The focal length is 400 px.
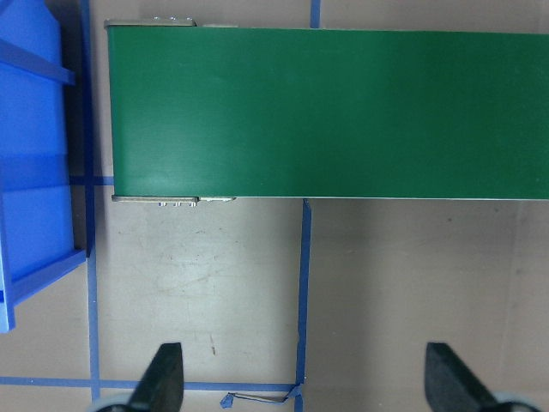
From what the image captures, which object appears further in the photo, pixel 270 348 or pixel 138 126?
pixel 270 348

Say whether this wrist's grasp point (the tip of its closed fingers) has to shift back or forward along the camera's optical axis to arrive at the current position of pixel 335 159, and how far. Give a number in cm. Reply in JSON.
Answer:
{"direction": "forward", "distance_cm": 20.7}

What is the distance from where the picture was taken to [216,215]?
1.455ft

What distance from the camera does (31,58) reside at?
34.3cm

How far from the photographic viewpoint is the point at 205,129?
363 mm

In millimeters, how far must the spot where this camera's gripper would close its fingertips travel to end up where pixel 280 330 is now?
314

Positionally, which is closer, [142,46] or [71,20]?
[142,46]

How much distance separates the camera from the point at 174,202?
14.56 inches

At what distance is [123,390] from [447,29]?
1.789ft

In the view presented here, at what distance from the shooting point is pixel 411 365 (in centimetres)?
47.0

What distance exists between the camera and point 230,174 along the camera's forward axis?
1.205 feet

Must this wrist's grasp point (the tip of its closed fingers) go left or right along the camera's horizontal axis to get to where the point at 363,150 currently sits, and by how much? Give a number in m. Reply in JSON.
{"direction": "right", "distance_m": 0.067}

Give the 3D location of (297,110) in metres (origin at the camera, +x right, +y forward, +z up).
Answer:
(0.019, 0.362, 0.089)

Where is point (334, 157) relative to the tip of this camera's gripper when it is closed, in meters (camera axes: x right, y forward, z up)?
(0.041, 0.207, 0.104)

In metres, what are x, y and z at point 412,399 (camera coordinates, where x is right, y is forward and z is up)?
(0.162, 0.476, -0.230)

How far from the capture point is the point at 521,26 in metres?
0.421

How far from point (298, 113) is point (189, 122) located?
99 mm

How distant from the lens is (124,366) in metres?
0.466

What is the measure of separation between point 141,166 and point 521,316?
454 mm

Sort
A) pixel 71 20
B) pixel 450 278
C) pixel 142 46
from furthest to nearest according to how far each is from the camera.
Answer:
pixel 450 278 > pixel 71 20 > pixel 142 46

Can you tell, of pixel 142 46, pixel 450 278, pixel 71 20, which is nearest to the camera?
pixel 142 46

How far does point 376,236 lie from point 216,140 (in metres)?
0.210

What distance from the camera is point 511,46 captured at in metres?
0.358

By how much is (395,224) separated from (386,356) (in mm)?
158

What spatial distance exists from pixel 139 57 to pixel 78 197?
177mm

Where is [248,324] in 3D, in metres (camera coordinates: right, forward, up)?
(-0.033, 0.461, -0.136)

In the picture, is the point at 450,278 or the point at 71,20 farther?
the point at 450,278
